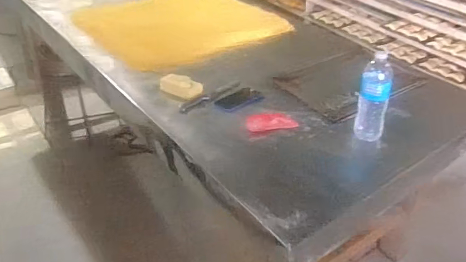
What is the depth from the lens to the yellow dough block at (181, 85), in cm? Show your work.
Edges: (160, 78), (202, 94)
Real size across the line of sight ≈ 14.7 cm
Apparent size = √((202 - 160)² + (94 - 78)²) = 45 px
Focal length ≈ 430 px
Depth = focal length × real size / apparent size = 430 × 14.7 / 45 = 140.5 cm
